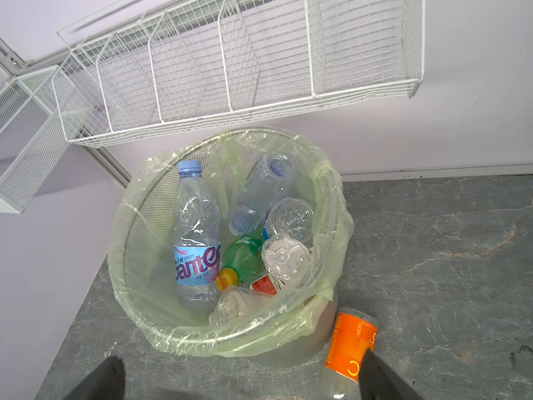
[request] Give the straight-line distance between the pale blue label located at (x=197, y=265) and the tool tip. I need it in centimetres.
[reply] About 27.5 centimetres
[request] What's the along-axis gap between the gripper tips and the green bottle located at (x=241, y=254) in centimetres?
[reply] About 29.5 centimetres
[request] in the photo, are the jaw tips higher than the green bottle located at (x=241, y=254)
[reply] No
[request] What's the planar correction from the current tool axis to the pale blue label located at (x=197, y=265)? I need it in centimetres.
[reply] 5.4 centimetres left and 13.2 centimetres down
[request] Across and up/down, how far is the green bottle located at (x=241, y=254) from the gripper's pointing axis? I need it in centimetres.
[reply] 0.5 centimetres right and 15.8 centimetres down
